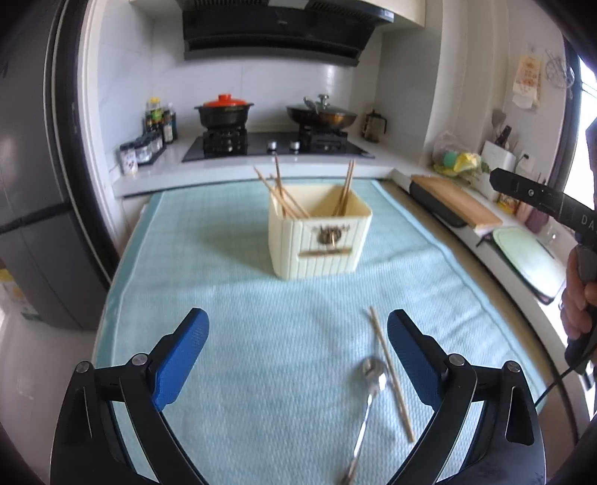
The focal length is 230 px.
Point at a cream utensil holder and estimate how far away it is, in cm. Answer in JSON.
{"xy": [322, 244], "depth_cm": 37.0}
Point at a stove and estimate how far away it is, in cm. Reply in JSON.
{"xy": [216, 143], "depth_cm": 81.8}
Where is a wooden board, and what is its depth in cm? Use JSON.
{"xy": [463, 204], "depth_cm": 58.3}
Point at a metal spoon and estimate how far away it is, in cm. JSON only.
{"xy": [374, 369], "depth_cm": 28.2}
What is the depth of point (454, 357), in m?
0.066
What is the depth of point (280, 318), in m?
0.350
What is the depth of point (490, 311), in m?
0.365
